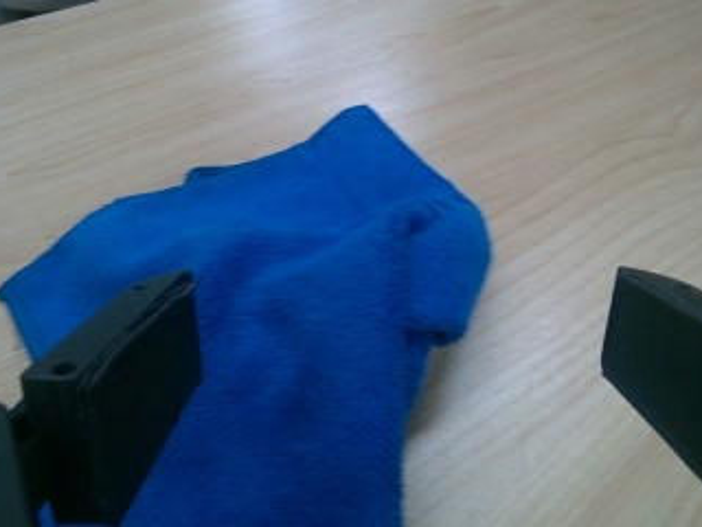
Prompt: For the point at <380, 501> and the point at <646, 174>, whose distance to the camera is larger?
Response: The point at <646, 174>

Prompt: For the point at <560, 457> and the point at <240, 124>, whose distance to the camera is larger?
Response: The point at <240, 124>

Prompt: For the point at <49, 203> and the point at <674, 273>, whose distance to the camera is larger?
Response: The point at <49, 203>

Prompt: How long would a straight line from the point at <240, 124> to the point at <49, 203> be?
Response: 0.101 m

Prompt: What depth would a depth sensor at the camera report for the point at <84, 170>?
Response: 0.235 m

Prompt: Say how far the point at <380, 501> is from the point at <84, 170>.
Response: 0.213 m

